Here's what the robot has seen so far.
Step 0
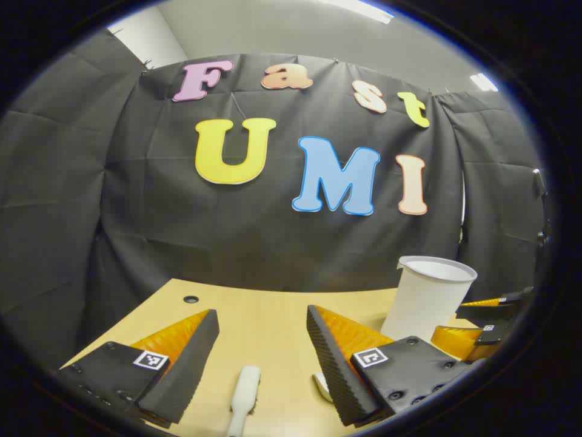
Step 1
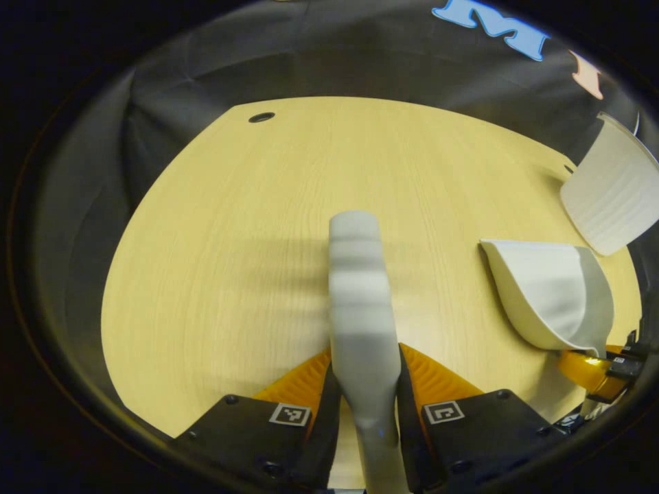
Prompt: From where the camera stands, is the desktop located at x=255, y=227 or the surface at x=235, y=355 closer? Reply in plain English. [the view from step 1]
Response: Between the desktop located at x=255, y=227 and the surface at x=235, y=355, the one closer to the camera is the surface at x=235, y=355.

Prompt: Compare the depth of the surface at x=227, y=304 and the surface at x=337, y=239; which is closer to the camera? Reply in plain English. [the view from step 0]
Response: Weighing the surface at x=227, y=304 against the surface at x=337, y=239 for camera distance, the nearer is the surface at x=227, y=304.

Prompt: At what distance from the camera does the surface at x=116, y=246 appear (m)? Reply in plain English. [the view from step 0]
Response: The depth of the surface at x=116, y=246 is 0.635 m.

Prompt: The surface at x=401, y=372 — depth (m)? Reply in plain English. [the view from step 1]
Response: Seen from the camera, the surface at x=401, y=372 lies at a depth of 0.098 m.

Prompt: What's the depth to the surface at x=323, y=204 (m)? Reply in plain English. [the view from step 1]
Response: Along the camera's viewing axis, the surface at x=323, y=204 is 0.243 m out.

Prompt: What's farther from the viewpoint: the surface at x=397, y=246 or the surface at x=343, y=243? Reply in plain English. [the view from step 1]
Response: When the surface at x=397, y=246 and the surface at x=343, y=243 are compared by camera distance, the farther is the surface at x=397, y=246.

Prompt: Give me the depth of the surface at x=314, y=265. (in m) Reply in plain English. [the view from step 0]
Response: In camera coordinates, the surface at x=314, y=265 has a depth of 0.751 m.

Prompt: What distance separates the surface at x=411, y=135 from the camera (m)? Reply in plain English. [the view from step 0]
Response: From the lens, the surface at x=411, y=135 is about 0.795 m away.

